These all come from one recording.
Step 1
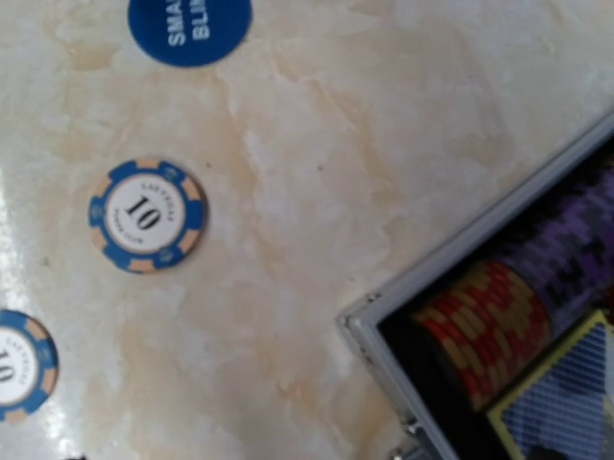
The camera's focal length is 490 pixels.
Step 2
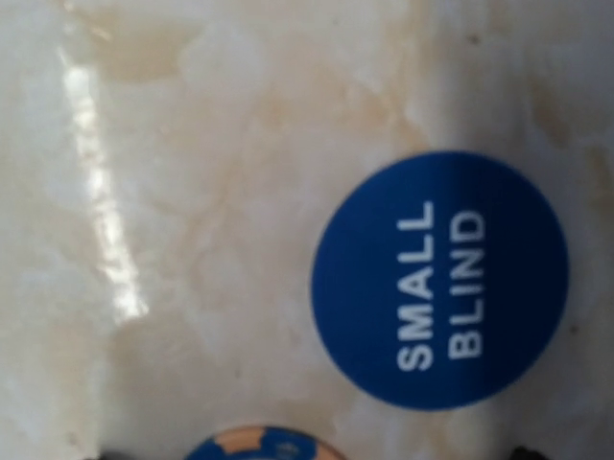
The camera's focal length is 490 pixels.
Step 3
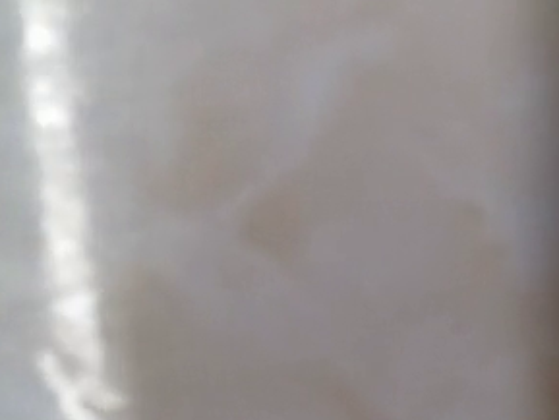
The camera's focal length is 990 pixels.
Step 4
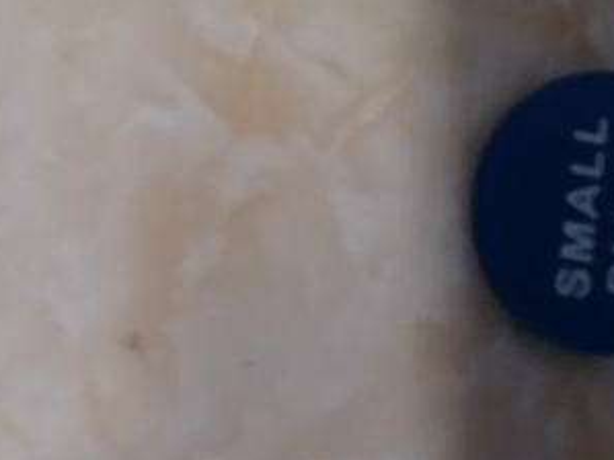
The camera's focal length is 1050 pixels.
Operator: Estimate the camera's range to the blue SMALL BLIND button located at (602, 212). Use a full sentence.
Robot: In this image, the depth of the blue SMALL BLIND button located at (602, 212) is roughly 18 cm.
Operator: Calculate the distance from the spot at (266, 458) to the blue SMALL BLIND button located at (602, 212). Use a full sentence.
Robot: The spot at (266, 458) and the blue SMALL BLIND button located at (602, 212) are 7 cm apart.
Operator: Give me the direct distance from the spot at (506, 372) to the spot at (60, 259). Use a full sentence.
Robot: From the spot at (506, 372) to the spot at (60, 259) it is 8 cm.
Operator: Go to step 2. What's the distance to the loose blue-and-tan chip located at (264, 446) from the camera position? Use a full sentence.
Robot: The picture puts the loose blue-and-tan chip located at (264, 446) at a depth of 9 cm.
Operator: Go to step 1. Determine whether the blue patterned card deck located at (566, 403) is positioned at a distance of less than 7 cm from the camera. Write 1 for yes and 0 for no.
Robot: 0
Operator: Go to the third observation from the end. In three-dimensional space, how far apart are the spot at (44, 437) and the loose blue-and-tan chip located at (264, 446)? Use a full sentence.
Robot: The real-world distance between the spot at (44, 437) and the loose blue-and-tan chip located at (264, 446) is approximately 5 cm.
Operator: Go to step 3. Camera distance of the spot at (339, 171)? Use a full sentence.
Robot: The distance between the lens and the spot at (339, 171) is 7 cm.
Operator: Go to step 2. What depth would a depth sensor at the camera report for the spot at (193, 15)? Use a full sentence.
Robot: From the lens, the spot at (193, 15) is about 8 cm away.
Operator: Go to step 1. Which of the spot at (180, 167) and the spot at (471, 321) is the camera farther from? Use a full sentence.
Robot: Between the spot at (180, 167) and the spot at (471, 321), the greater distance from the camera belongs to the spot at (180, 167).
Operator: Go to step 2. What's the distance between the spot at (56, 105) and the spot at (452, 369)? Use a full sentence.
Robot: The Euclidean distance from the spot at (56, 105) to the spot at (452, 369) measures 9 cm.
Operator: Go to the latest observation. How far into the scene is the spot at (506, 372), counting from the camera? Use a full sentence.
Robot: The spot at (506, 372) is at a depth of 18 cm.
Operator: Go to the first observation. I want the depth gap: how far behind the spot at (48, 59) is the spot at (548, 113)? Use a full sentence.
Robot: Behind the spot at (48, 59), at a greater camera distance, sits the spot at (548, 113), by 4 cm.
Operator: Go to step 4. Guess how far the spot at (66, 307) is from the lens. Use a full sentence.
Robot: The distance from the camera to the spot at (66, 307) is 16 cm.
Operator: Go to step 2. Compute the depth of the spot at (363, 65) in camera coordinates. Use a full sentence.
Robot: The distance between the lens and the spot at (363, 65) is 8 cm.
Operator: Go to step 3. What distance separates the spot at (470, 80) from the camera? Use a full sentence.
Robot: The estimated depth of the spot at (470, 80) from the camera is 7 cm.
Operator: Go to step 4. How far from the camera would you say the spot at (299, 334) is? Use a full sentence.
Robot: The spot at (299, 334) lies at roughly 17 cm from the camera.
